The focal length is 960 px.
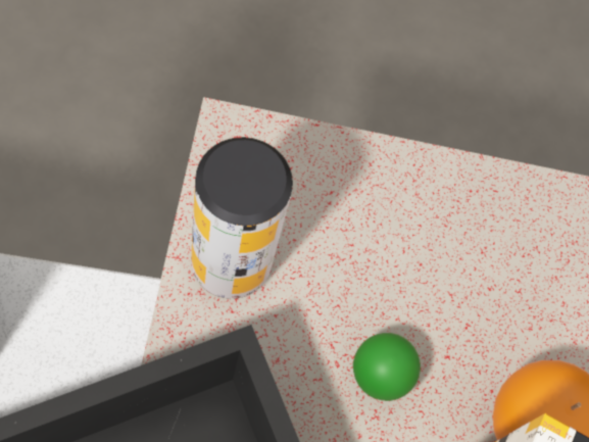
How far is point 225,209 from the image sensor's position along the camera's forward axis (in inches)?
20.17

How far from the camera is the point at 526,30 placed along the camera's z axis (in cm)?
153.1

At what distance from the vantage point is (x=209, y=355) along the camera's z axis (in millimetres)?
541

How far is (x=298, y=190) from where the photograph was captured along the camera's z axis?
67.0cm

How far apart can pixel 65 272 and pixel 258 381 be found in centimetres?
16.7

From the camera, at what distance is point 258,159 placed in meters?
0.526

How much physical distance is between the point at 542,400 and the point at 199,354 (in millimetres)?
204

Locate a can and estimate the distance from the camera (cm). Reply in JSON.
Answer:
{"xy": [238, 215], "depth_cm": 51.2}

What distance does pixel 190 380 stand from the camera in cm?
56.3

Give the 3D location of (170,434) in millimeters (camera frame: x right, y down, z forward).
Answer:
(-75, 131, 593)

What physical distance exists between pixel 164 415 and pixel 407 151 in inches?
9.97

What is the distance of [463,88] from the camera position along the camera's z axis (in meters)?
1.474

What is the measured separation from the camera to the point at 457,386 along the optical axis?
62.9cm

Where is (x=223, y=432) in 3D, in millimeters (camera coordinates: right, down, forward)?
(-44, 130, 597)

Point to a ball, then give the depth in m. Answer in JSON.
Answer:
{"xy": [386, 366], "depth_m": 0.585}
